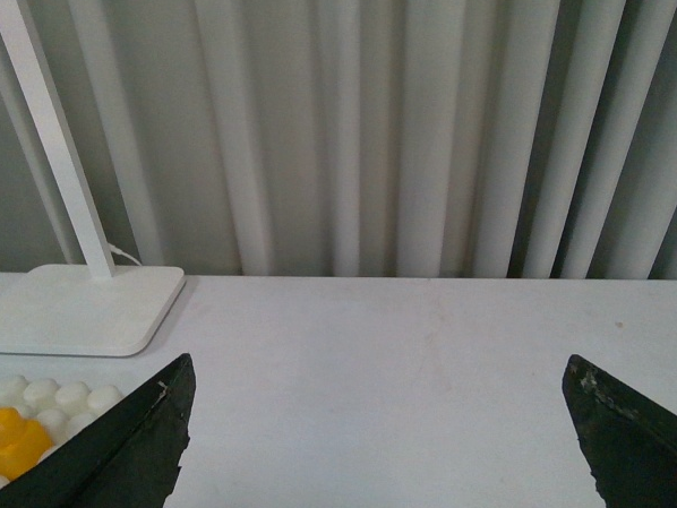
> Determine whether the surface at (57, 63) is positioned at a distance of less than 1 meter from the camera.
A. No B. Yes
B. Yes
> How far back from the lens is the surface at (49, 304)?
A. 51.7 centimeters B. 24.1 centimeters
A. 51.7 centimeters
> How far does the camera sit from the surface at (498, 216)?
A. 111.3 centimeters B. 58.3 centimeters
B. 58.3 centimeters
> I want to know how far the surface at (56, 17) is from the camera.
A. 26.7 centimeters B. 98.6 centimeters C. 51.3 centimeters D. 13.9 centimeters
C. 51.3 centimeters
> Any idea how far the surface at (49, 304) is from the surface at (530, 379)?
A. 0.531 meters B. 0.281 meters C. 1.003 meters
A. 0.531 meters
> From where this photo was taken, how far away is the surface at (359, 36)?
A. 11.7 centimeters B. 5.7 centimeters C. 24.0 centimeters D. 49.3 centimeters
D. 49.3 centimeters
